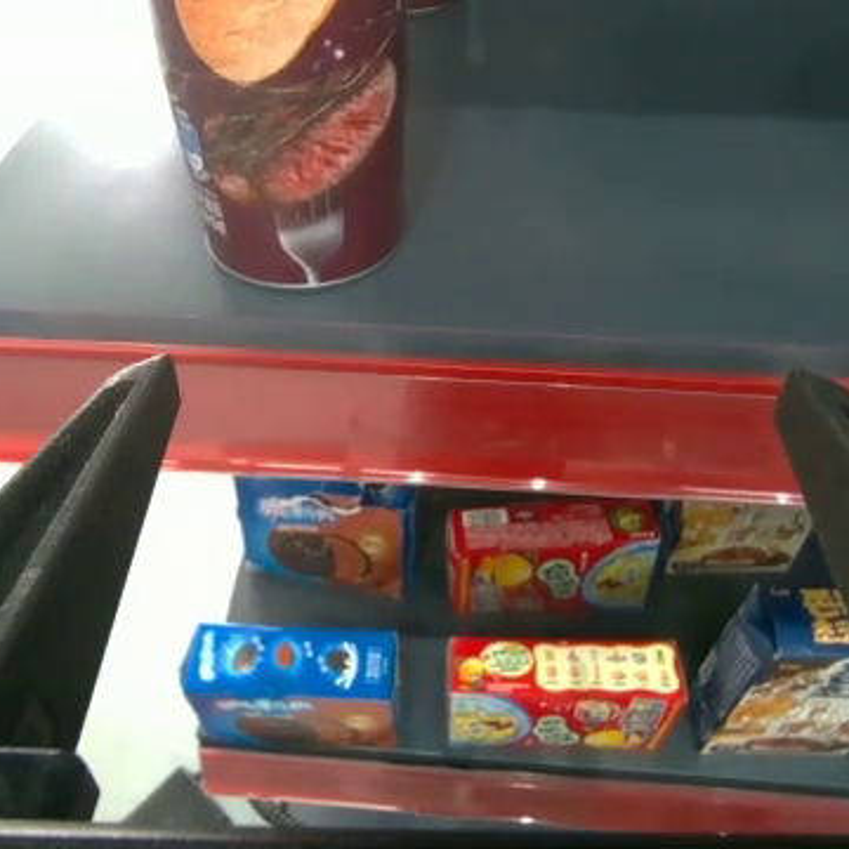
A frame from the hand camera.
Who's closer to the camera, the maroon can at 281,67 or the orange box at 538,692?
The maroon can
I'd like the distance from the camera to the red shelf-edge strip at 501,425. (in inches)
8.9 in
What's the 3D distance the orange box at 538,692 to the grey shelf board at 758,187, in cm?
32.2 cm
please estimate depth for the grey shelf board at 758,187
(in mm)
268 mm
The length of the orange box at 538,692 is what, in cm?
14.5 cm
